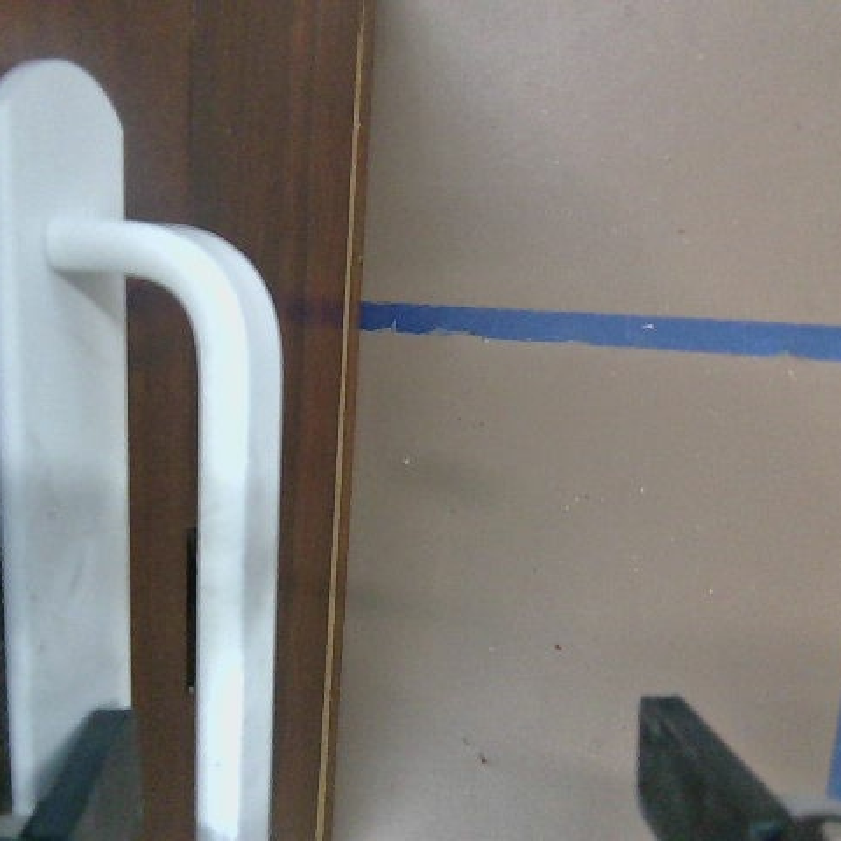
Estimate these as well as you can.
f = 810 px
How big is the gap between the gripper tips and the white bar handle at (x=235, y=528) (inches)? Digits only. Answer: 2.7
